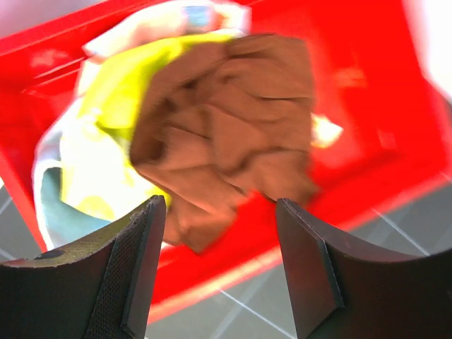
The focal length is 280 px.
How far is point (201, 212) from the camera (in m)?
0.31
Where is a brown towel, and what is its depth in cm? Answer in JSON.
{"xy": [222, 134], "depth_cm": 27.1}
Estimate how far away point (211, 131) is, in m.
0.27
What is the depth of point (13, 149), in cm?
25.5
